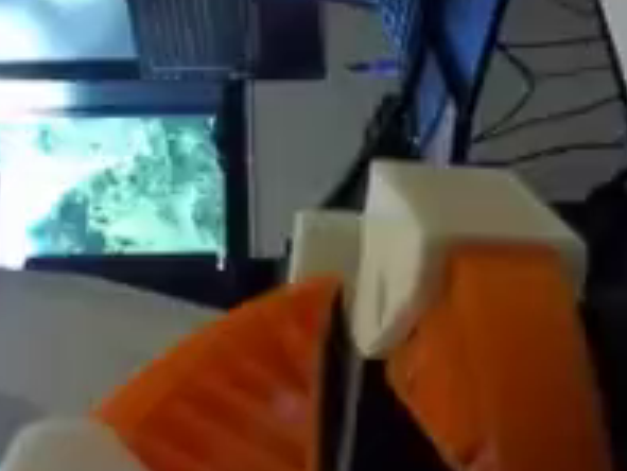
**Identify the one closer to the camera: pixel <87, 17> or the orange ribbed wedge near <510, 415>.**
orange ribbed wedge near <510, 415>

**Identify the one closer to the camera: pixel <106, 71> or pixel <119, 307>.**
pixel <119, 307>

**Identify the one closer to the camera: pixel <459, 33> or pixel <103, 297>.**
pixel <103, 297>

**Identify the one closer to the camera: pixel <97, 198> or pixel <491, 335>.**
pixel <491, 335>

